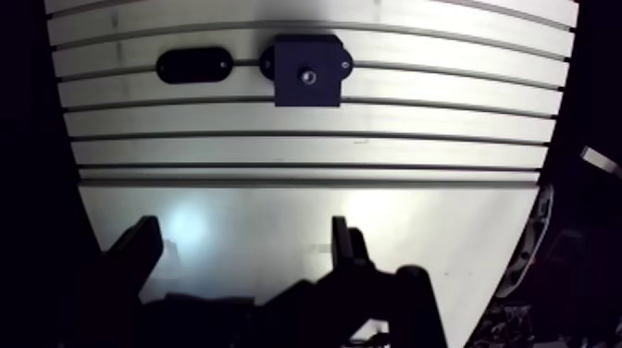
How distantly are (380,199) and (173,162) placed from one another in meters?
0.32

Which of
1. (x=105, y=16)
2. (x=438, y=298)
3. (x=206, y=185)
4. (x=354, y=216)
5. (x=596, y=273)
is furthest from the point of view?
(x=596, y=273)

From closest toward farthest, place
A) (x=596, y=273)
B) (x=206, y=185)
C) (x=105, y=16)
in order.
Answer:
(x=105, y=16)
(x=206, y=185)
(x=596, y=273)

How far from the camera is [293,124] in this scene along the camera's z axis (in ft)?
1.57

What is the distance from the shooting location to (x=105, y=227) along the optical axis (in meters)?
0.55

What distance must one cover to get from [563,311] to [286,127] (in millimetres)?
3199

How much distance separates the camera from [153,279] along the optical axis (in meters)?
0.62

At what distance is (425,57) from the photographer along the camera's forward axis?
17.03 inches

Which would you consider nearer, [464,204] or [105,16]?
[105,16]

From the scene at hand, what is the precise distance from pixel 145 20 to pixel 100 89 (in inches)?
4.93

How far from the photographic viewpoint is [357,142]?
49.6 cm

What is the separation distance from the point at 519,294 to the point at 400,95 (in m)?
2.43

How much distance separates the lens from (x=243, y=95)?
18.20 inches

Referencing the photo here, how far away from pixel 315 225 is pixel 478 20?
39.1 centimetres

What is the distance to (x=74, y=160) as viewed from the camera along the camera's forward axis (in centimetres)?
49.8

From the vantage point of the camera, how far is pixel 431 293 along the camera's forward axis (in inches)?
4.20

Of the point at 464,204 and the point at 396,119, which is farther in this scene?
the point at 464,204

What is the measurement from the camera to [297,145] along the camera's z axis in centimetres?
49.6

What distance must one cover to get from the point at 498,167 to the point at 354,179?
244 millimetres

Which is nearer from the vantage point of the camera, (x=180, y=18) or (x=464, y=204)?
(x=180, y=18)

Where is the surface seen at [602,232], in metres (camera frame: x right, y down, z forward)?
(2.185, 0.364, 1.935)

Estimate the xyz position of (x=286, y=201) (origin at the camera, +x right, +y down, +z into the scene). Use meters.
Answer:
(-0.031, 0.026, 0.530)

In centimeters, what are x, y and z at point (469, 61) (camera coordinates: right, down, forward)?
(22.5, -16.9, 43.3)
